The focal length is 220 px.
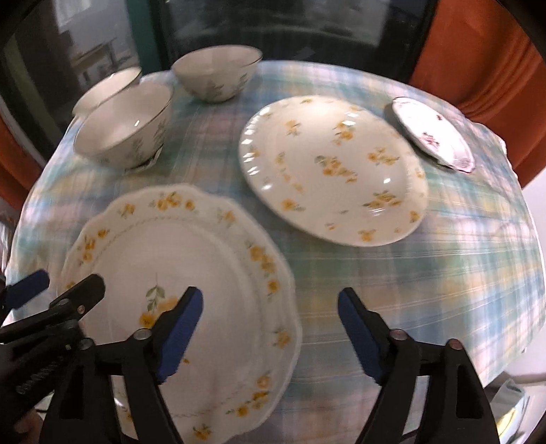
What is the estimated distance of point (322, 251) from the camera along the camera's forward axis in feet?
0.62

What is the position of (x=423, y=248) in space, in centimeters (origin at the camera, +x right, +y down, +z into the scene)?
(16.5, 2.7, 19.6)

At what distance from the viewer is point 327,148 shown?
23.8 cm

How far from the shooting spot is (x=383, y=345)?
0.209 feet

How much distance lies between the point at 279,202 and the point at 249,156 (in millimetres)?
55

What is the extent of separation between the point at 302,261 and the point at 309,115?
0.572 feet

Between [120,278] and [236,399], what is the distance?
0.15 m

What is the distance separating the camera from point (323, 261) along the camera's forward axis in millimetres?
184

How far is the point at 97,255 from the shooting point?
0.495 ft

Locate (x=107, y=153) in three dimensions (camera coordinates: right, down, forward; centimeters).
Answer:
(-14.8, -6.5, 14.7)

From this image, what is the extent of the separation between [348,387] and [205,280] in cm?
15.3

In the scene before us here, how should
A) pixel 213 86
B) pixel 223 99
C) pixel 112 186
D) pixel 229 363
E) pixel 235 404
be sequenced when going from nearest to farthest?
pixel 235 404
pixel 229 363
pixel 112 186
pixel 213 86
pixel 223 99

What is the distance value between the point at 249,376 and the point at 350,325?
8.9cm

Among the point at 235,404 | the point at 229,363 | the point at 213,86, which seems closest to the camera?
the point at 235,404

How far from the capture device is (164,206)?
0.17m

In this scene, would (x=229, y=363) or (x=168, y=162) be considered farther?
(x=168, y=162)

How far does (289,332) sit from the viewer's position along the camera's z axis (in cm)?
12.1

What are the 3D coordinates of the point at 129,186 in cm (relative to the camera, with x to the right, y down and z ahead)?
(-16.1, -4.3, 20.5)

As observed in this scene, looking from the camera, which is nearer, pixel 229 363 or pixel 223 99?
pixel 229 363

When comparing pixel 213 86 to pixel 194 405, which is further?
pixel 213 86

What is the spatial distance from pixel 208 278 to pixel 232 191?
3.42 inches

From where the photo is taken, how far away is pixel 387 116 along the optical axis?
30.3 centimetres

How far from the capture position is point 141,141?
0.17 meters
